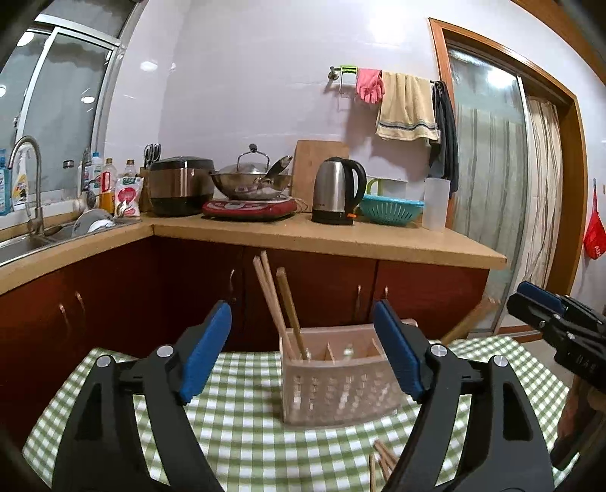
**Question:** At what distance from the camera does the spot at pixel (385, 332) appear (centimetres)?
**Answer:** That's 9.7 centimetres.

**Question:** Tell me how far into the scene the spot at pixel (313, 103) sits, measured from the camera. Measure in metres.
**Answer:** It's roughly 1.027 metres from the lens.

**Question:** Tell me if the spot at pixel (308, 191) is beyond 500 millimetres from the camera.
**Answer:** yep

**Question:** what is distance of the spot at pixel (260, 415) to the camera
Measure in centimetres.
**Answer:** 27.1 centimetres, roughly.

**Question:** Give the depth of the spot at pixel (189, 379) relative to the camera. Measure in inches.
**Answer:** It's 2.5 inches away.

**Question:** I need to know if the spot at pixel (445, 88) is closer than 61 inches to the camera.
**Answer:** yep

